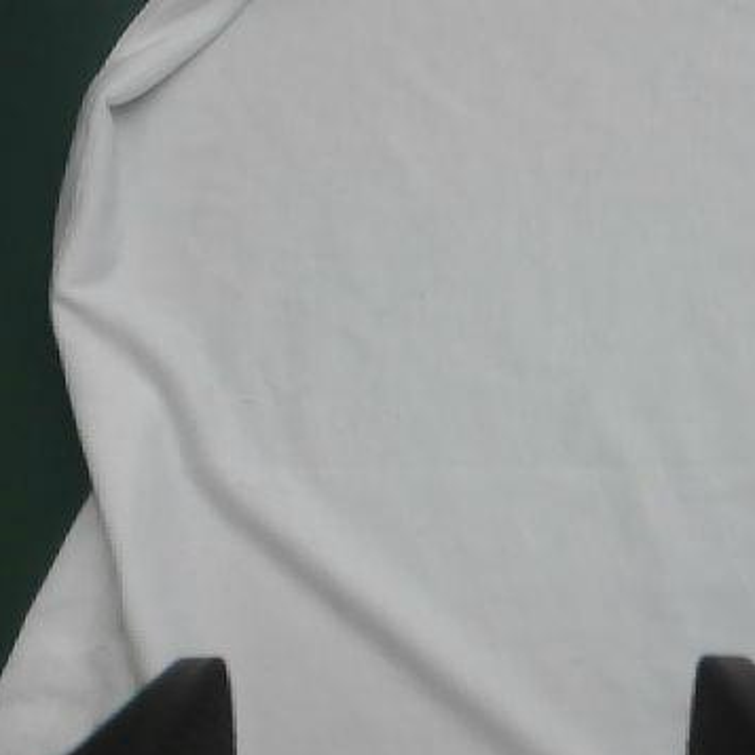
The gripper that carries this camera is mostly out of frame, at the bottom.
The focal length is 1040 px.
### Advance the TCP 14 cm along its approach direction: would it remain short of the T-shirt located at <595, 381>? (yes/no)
Yes

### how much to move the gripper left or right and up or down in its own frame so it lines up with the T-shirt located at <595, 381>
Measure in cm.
Right 5.0 cm / down 3.7 cm

